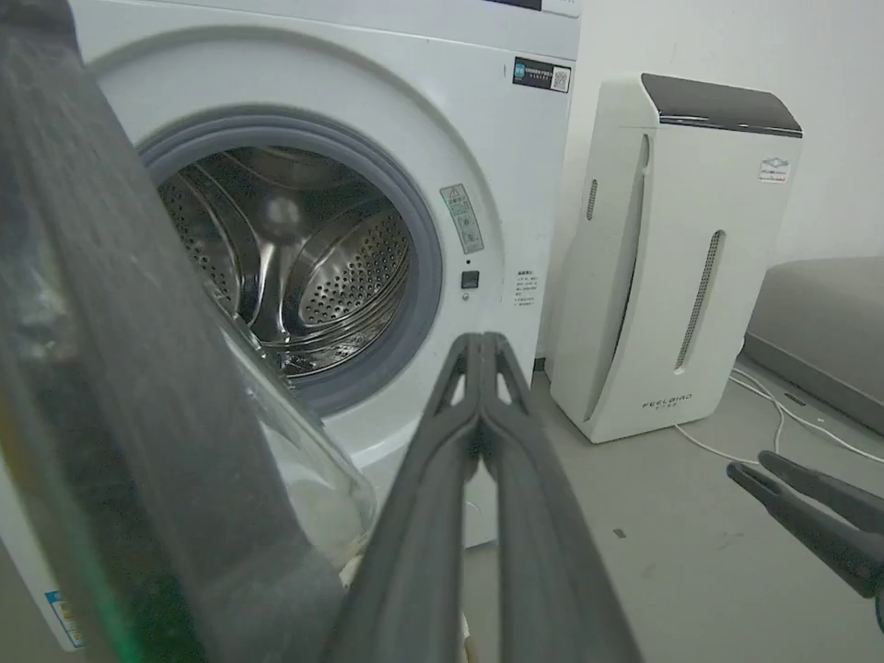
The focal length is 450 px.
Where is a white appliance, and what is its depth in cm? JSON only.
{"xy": [696, 141], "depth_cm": 72.9}
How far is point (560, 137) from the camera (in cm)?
48.0
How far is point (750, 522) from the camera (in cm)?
85.2
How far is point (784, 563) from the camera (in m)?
0.77
